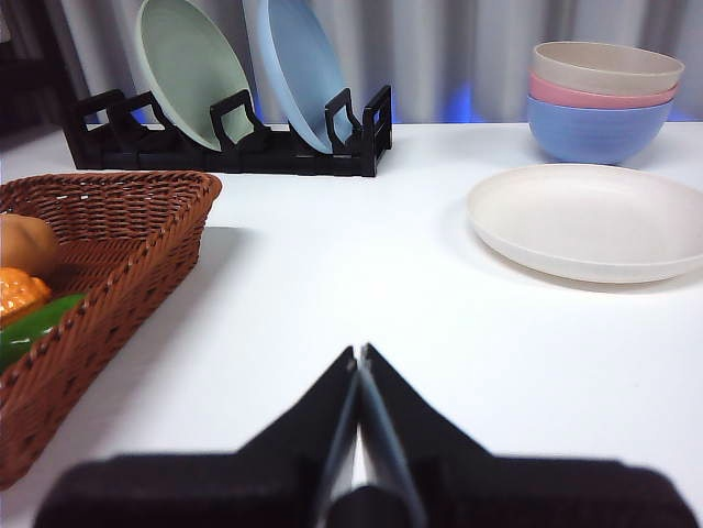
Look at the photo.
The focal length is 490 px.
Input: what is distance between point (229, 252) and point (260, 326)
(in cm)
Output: 11.8cm
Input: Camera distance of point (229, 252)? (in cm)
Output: 43.5cm
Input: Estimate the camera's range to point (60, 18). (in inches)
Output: 30.1in
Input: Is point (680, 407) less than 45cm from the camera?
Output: Yes
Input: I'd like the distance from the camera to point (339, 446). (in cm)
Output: 9.2cm
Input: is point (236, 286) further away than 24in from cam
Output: No
